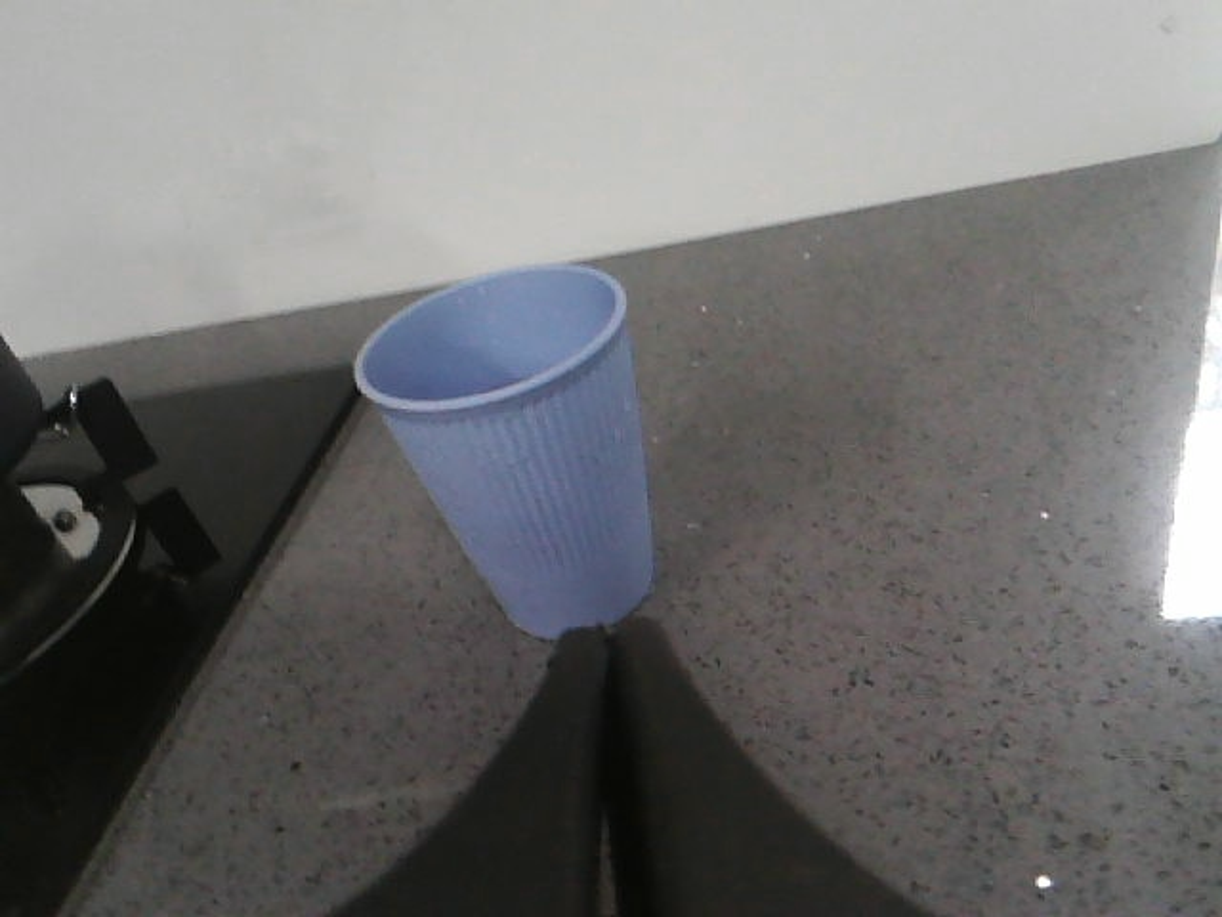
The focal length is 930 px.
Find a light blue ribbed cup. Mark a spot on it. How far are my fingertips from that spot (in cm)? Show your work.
Where the fingertips would meet: at (623, 692), depth: about 11.7 cm
Light blue ribbed cup: at (537, 526), depth: about 27.4 cm
Forward = object depth - fingertip depth = 27.4 - 11.7 = 15.7 cm
Right of the fingertips: about -2.4 cm
Down from the fingertips: about -0.6 cm
Distance = sqrt(forward^2 + right^2 + down^2) = sqrt(15.7^2 + (-2.4)^2 + (-0.6)^2) = 15.9 cm
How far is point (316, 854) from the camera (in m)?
0.27
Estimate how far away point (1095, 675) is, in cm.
25.9
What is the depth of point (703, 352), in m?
0.45
